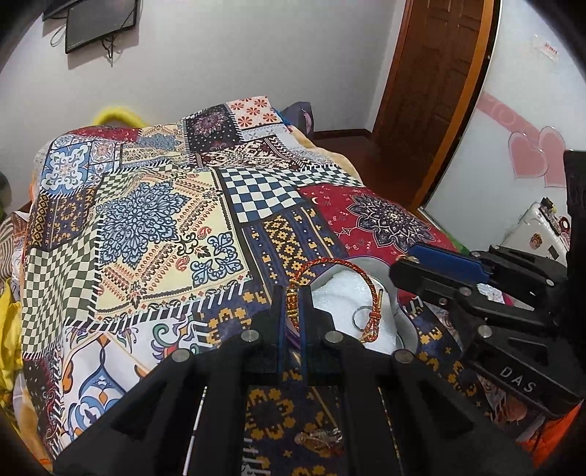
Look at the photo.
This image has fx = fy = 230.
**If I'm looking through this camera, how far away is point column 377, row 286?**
approx. 0.173 metres

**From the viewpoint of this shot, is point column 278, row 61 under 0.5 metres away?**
nope

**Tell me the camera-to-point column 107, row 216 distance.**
approx. 0.216 metres

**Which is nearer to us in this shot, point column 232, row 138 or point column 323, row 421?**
point column 323, row 421

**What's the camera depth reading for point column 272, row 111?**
approx. 0.596 metres

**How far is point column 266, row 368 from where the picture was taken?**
approx. 0.067 metres

